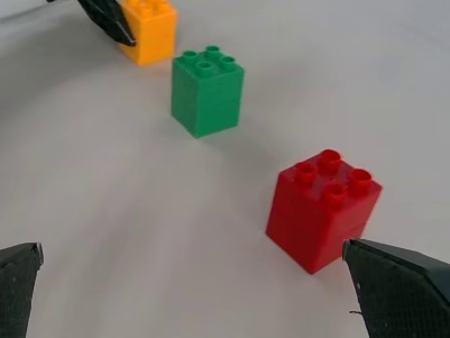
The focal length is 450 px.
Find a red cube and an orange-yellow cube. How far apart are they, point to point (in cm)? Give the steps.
Red cube: pixel (323, 201), depth ≈ 18.1 cm
Orange-yellow cube: pixel (152, 18), depth ≈ 31.6 cm
Gap across the image ≈ 15.7 cm
Depth gap = 31.6 - 18.1 = 13.5 cm
Distance = √(gap across the image² + depth gap²) = √(15.7² + 13.5²) = 20.7 cm
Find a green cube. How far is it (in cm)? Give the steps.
Pixel: (207, 94)
Edges: (208, 47), (208, 134)
Size in pixels = 134 - 47 = 87 px
Real size ≈ 5.1 cm
Depth = focal length × real size / size in pixels = 450 × 5.1 / 87 = 26.4 cm
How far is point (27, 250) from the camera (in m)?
0.094
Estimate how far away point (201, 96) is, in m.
0.254
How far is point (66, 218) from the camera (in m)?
0.226
